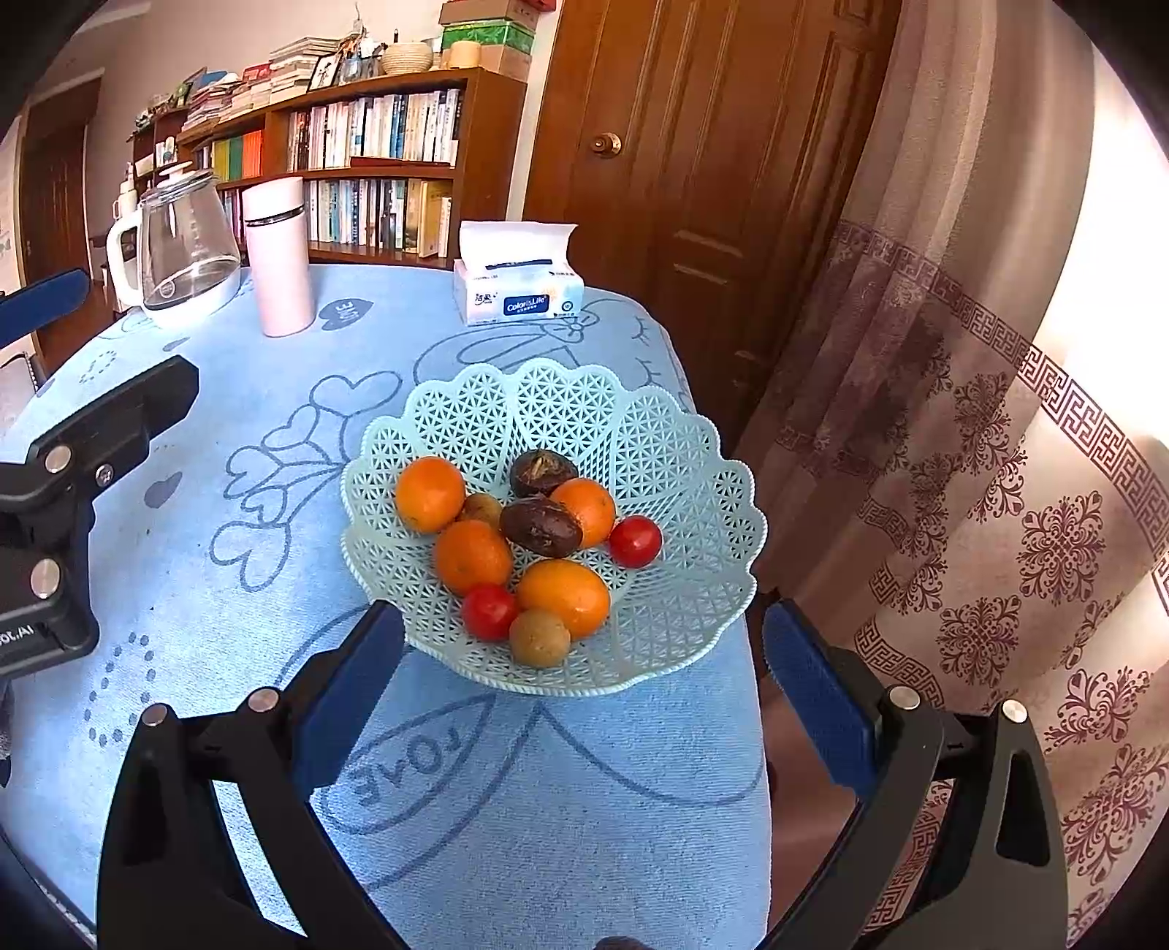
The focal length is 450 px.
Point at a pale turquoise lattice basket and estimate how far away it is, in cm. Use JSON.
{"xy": [655, 453], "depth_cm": 28.7}
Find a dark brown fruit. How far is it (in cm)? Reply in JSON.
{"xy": [541, 525], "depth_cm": 20.1}
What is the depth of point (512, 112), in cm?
84.7
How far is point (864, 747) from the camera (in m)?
0.056
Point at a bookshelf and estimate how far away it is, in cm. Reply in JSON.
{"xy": [493, 100], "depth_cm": 75.9}
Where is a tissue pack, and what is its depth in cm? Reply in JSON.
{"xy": [513, 272], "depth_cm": 41.9}
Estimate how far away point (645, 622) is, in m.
0.214
